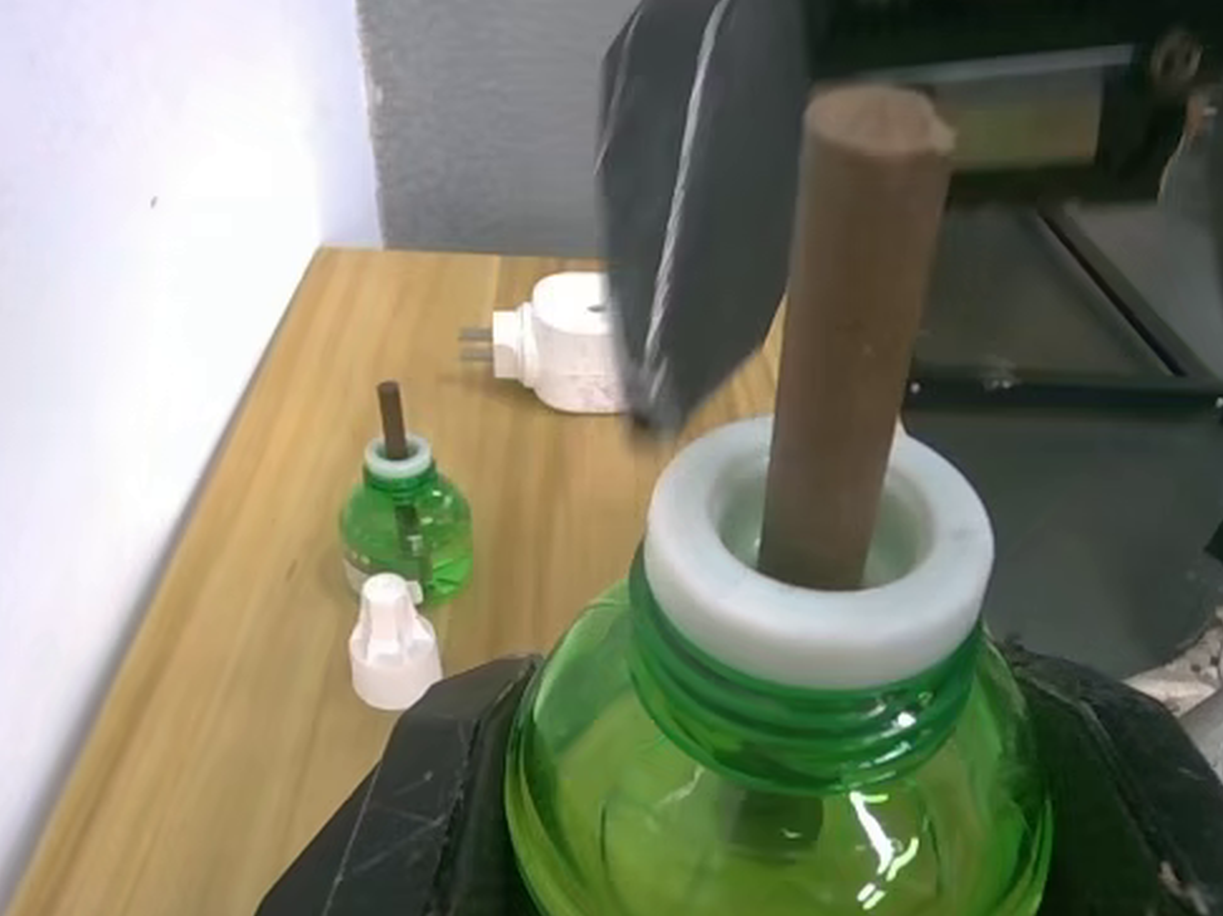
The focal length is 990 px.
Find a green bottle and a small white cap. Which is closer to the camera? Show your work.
Green bottle: at (778, 806), depth ≈ 6.7 cm
Small white cap: at (398, 668), depth ≈ 29.0 cm
Compare the depths: 6.7 < 29.0
Answer: green bottle
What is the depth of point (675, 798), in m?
0.068
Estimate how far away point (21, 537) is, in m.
0.262
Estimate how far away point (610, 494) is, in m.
0.386
